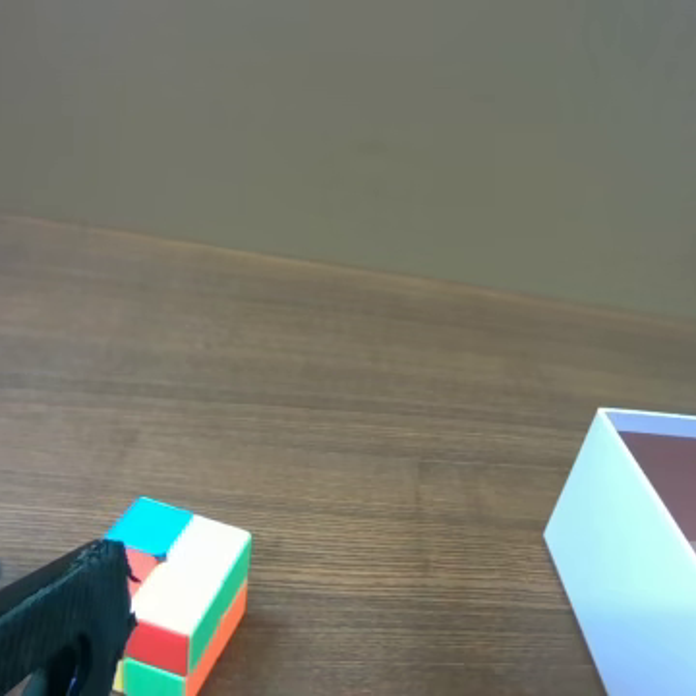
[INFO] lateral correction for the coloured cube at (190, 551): left
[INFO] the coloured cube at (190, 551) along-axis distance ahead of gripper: 10.7 centimeters
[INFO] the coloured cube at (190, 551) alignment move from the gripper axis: left 9.1 centimeters; down 10.0 centimeters
